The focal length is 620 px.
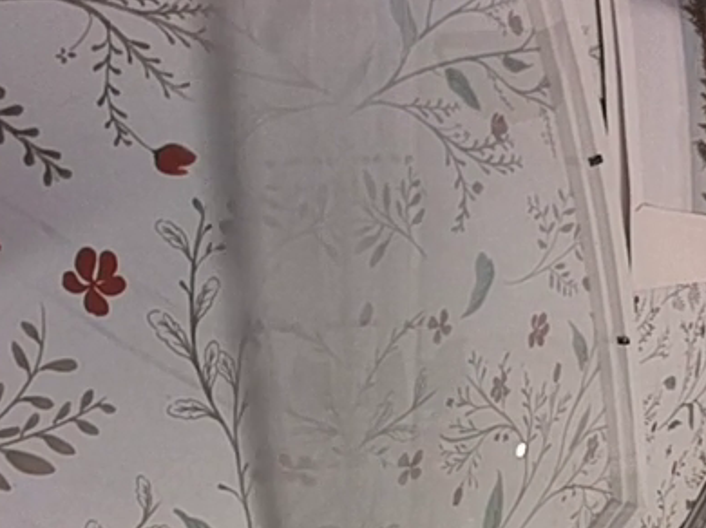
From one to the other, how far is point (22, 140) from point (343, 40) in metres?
0.11

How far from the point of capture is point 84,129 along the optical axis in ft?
0.48

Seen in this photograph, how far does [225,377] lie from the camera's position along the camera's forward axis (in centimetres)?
17.5

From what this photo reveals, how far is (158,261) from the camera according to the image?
16.1 centimetres

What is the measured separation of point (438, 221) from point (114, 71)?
128mm

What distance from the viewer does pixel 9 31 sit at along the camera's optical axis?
13.1 cm

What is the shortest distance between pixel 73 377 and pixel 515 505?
0.21 metres

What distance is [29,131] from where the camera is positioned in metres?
0.14

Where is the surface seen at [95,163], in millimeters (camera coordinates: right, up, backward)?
(-66, 26, -148)

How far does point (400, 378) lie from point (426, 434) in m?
0.03

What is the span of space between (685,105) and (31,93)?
412 mm

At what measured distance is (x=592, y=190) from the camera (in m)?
0.29

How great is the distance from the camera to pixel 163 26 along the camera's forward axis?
0.517 ft

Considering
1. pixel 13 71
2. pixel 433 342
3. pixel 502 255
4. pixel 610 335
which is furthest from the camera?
pixel 610 335

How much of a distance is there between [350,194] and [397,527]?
127mm

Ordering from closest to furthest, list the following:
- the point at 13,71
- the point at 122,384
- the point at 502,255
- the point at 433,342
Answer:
1. the point at 13,71
2. the point at 122,384
3. the point at 433,342
4. the point at 502,255

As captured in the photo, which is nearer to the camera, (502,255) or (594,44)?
(502,255)

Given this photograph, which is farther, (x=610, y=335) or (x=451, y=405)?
(x=610, y=335)

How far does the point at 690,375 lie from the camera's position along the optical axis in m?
0.41

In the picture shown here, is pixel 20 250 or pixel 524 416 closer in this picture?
pixel 20 250

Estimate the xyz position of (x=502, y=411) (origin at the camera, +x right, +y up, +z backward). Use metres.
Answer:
(0.065, -0.064, -0.259)

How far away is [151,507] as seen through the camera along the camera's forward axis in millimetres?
160

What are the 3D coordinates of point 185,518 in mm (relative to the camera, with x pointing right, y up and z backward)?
(-49, -75, -167)
